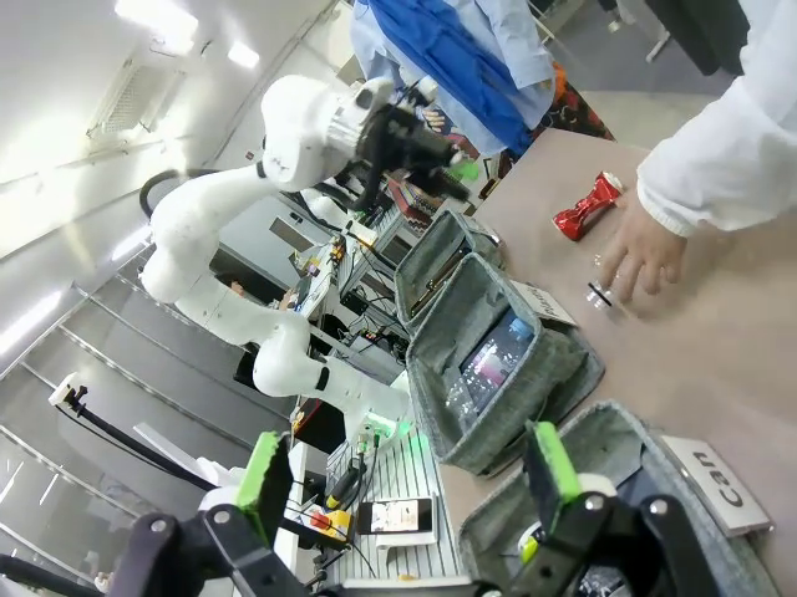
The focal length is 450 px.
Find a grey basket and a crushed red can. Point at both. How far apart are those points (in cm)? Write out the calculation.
Grey basket: pixel (421, 270), depth ~ 112.4 cm
Crushed red can: pixel (570, 220), depth ~ 66.9 cm
Difference in the image plane ~ 21.9 cm
Depth difference = 112.4 - 66.9 = 45.5 cm
Distance = sqrt(difference in the image plane**2 + depth difference**2) = sqrt(21.9**2 + 45.5**2) = 50.5 cm
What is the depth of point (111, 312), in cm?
372.2
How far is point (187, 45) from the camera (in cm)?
247.7
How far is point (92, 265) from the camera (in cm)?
357.6
